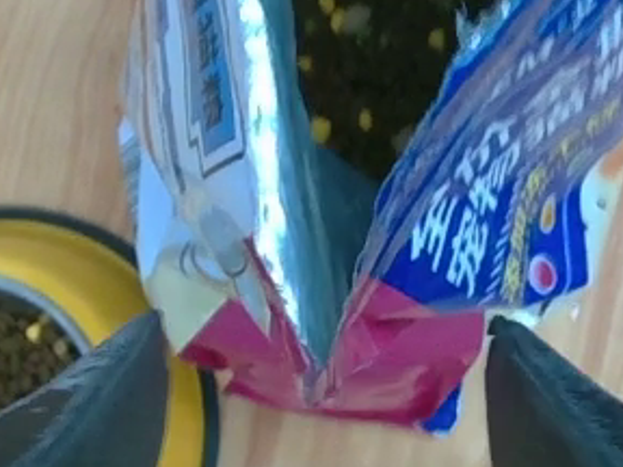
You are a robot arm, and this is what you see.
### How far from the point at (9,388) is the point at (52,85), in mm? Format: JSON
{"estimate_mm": 153}

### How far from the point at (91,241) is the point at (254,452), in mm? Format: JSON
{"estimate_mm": 127}

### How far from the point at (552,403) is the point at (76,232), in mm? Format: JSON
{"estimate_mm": 376}

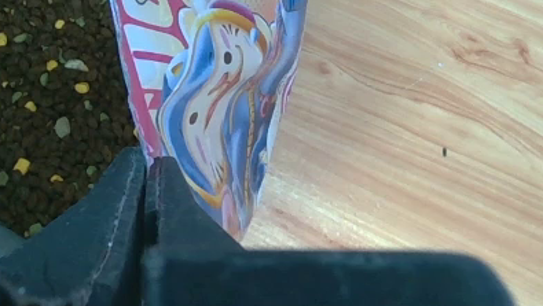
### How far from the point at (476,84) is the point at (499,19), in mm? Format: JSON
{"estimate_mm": 49}

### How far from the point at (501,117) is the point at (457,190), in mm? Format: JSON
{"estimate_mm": 61}

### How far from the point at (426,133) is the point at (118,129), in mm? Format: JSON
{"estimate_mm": 232}

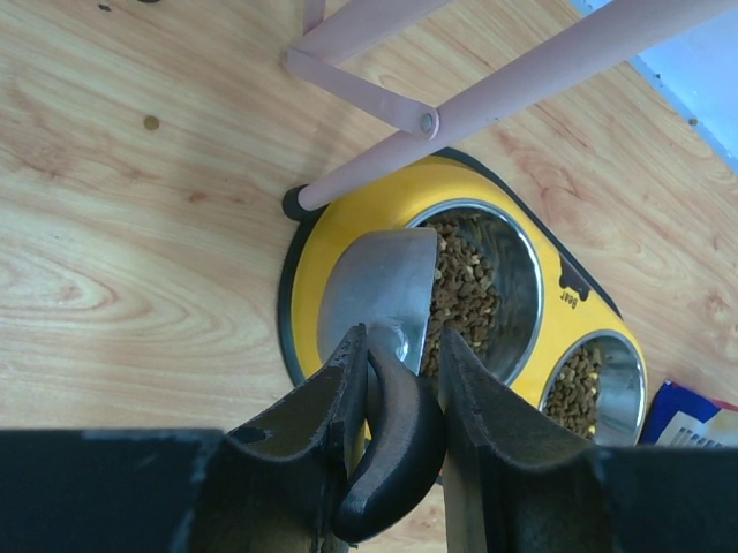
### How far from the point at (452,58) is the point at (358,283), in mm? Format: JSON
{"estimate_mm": 236}

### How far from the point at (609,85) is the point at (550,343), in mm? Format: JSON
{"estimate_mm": 246}

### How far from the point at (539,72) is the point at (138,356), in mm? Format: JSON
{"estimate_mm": 241}

